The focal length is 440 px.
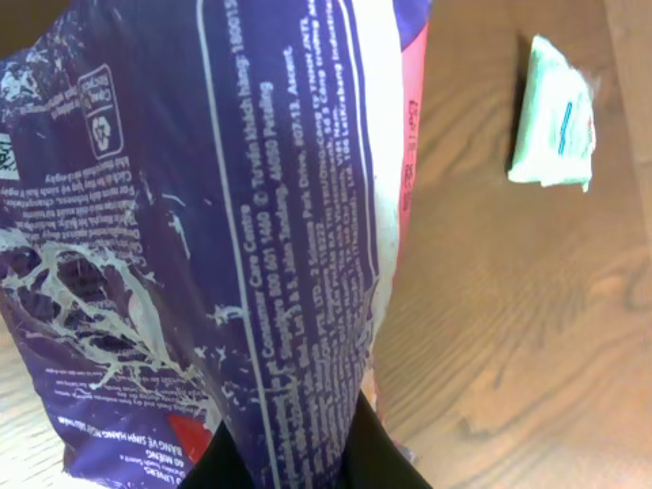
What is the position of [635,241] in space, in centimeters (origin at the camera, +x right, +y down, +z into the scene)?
(37.1, -0.4, 56.1)

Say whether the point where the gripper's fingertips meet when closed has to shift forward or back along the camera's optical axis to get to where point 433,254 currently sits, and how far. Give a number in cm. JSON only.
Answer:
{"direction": "forward", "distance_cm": 24.1}

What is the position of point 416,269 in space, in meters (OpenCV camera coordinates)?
(0.064, 0.018, 0.324)

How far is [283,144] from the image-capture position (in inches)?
2.02

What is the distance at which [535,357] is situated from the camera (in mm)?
415

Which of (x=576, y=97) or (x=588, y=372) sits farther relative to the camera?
(x=588, y=372)

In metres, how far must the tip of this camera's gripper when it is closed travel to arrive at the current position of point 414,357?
0.240

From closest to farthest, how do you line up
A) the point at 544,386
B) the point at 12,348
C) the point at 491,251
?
the point at 12,348 → the point at 491,251 → the point at 544,386

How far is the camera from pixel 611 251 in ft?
1.708

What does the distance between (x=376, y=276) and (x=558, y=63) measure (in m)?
0.440

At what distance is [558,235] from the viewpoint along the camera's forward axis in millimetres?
448

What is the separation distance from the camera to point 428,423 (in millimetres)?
326

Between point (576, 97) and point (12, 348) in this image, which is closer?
point (12, 348)

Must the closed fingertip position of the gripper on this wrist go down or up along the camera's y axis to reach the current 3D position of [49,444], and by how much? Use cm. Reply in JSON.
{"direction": "down", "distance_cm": 5.2}

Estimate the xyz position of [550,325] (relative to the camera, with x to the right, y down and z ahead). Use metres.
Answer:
(0.211, 0.076, 0.433)

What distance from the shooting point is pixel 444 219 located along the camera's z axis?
1.132 feet

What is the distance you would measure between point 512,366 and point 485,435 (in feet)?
0.211

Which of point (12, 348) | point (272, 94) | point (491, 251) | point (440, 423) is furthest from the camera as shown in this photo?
point (491, 251)

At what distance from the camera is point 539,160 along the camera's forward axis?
1.306ft

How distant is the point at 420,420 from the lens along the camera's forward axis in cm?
32.1

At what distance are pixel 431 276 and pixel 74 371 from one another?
0.846ft

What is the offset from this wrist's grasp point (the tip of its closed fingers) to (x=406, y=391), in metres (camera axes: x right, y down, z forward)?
(0.064, 0.068, 0.218)

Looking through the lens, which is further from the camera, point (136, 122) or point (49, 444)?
point (49, 444)

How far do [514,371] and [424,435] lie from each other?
0.119 metres

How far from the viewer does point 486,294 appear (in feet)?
1.226

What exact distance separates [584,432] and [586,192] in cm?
24.8

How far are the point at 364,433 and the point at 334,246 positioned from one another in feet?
0.096
